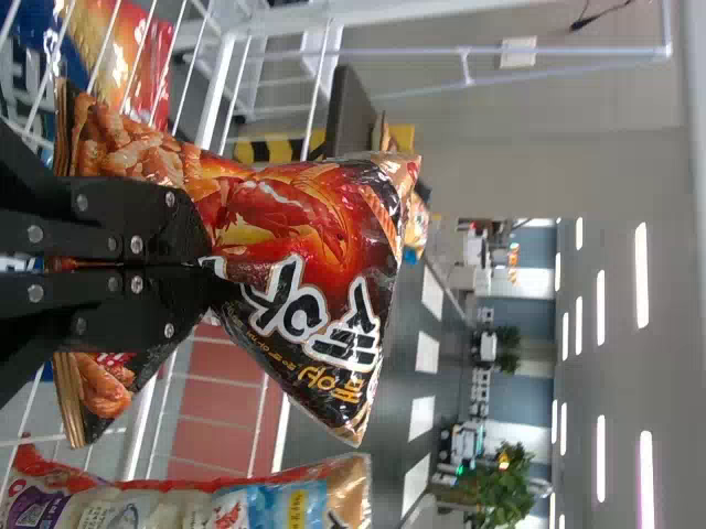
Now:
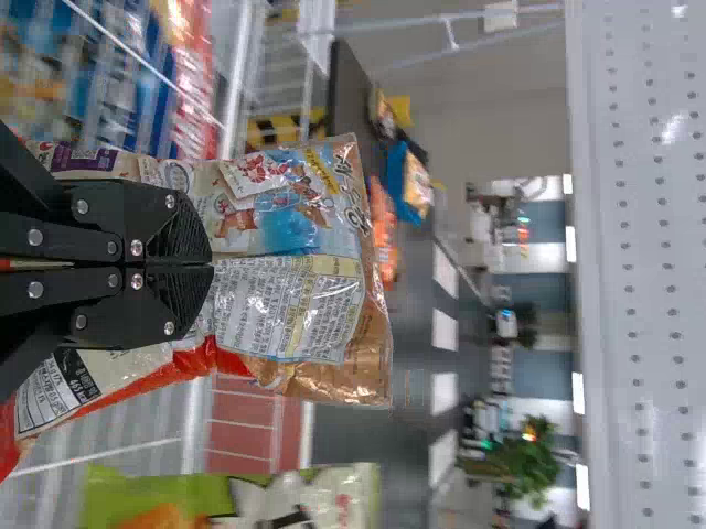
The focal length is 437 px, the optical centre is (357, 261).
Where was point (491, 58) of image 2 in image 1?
[505, 97]
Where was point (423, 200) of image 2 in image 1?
[421, 241]
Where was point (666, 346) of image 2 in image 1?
out of view
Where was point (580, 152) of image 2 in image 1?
out of view
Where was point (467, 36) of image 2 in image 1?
[483, 72]
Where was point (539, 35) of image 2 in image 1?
[559, 78]
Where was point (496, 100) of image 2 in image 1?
[507, 140]
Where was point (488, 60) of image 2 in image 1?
[502, 98]
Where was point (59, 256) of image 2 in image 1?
on the gripper
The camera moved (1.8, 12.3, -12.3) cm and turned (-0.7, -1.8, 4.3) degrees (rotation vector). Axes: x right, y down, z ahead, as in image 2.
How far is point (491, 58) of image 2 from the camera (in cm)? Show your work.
Same point in image 1: (505, 97)
Lens distortion: small
Corrected for the turn = (505, 97) rotated by (0.7, 1.8, -4.3) degrees = (508, 78)
Shift in y = 78 − 58 = 20 px
Pixels from centre = 78 − 261 = -183 px
Depth = (focal length × move down − pixels from centre × move ahead) ÷ shift = (437 × 12.3 − (-183) × (-12.3)) ÷ 20 = (5375.1 − 2250.9) ÷ 20 = 3124.2 ÷ 20 = 156.2 cm
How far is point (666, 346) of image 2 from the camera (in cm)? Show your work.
Same point in image 1: out of view, so can't triangulate
Depth ≈ 28.8 cm
